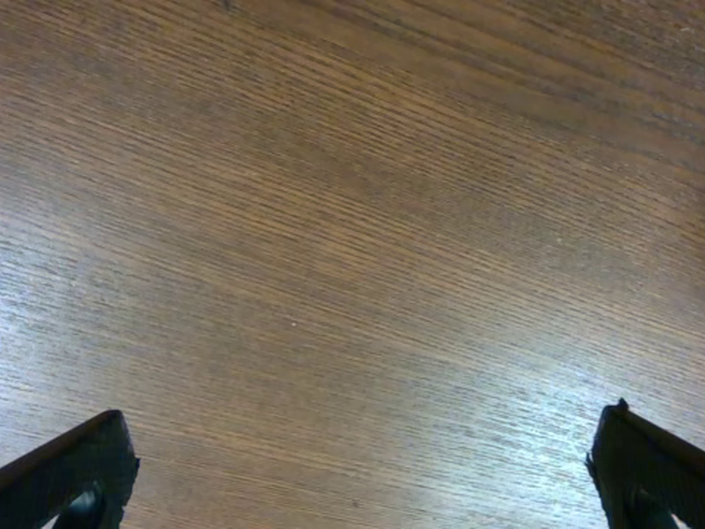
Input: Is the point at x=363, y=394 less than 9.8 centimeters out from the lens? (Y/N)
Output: N.
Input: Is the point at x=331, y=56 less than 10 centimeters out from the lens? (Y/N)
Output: N.
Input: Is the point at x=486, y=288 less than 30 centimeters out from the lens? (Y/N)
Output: Y.
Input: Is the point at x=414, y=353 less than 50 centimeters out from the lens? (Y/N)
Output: Y.
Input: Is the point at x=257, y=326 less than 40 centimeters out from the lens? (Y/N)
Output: Y.
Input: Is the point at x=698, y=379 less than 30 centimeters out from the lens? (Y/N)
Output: Y.
